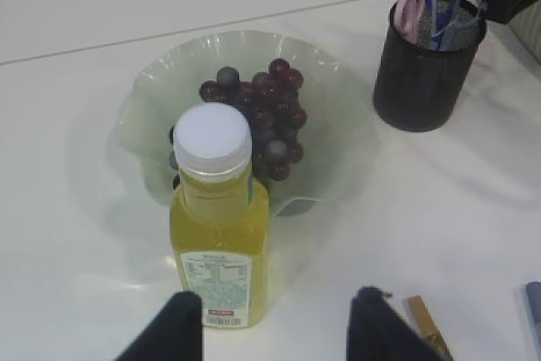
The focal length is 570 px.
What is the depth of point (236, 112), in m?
0.297
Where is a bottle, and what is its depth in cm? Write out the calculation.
Pixel: (219, 215)
Edges: (171, 215), (268, 215)
Apparent span = 268 - 171 = 97 px
True span ≈ 5.8 cm
Depth = focal length * true span / apparent span = 570 * 5.8 / 97 = 34.1 cm
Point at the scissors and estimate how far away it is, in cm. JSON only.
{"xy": [410, 7], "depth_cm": 51.7}
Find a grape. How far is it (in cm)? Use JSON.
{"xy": [279, 67], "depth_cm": 47.2}
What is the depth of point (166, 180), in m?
0.461
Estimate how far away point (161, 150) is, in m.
0.494
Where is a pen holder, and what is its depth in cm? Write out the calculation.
Pixel: (420, 79)
Edges: (380, 62), (465, 79)
Apparent span = sqrt((465 - 380)^2 + (79 - 62)^2) = 87 px
True span ≈ 7.7 cm
Depth = focal length * true span / apparent span = 570 * 7.7 / 87 = 50.4 cm
